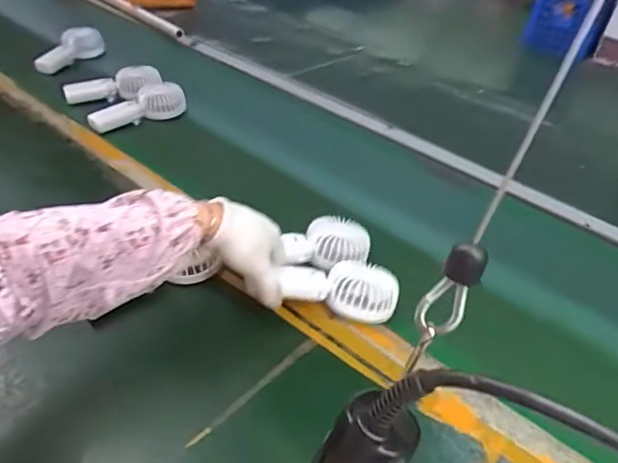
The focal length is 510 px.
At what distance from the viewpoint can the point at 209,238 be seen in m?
0.505

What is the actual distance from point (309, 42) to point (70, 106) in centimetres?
65.2

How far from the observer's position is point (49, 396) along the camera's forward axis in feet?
1.640

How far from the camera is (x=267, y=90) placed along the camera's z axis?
1100 millimetres

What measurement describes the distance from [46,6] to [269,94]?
770 mm

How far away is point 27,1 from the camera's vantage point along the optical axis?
1415mm

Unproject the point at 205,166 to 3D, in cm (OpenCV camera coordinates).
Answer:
(-18.5, -11.6, 91.4)

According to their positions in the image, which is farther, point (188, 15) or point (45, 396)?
point (188, 15)

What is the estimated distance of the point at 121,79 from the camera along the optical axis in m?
0.998

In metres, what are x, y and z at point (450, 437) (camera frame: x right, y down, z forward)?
(0.140, 0.204, 0.507)

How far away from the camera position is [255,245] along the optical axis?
1.761 feet

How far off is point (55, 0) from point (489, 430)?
1522mm

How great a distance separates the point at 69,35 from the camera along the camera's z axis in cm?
108.5

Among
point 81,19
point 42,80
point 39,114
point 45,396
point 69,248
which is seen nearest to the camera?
point 69,248

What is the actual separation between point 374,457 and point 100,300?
0.347 meters

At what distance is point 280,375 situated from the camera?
1.790 ft

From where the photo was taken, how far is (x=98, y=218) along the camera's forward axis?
462mm

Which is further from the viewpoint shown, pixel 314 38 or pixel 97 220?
pixel 314 38

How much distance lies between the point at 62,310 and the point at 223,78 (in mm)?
782

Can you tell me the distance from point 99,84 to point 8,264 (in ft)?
2.121

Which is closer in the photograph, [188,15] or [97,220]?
[97,220]

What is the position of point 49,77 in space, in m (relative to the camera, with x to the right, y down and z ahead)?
(-0.521, -0.309, 1.029)

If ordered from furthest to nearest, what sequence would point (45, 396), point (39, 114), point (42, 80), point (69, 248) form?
point (42, 80) → point (39, 114) → point (45, 396) → point (69, 248)
